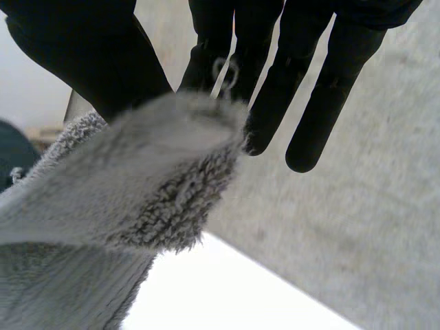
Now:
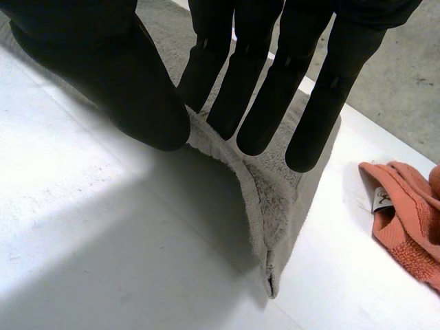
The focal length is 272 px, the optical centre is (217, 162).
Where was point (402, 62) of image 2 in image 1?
[326, 253]
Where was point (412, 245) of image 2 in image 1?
out of view
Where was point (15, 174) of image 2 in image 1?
out of view
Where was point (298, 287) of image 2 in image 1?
out of view
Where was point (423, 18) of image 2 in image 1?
[330, 222]
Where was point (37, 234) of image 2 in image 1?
out of view
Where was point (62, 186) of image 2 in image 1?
out of view
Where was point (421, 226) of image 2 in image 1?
out of view
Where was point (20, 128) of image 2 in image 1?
out of view
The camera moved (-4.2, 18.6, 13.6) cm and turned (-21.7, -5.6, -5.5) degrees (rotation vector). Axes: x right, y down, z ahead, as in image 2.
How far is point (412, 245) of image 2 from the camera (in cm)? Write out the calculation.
Match in image 1: out of view, so can't triangulate
Estimated depth ≈ 20.2 cm
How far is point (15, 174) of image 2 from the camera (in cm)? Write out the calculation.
Match in image 1: out of view, so can't triangulate
Estimated depth ≈ 13.7 cm
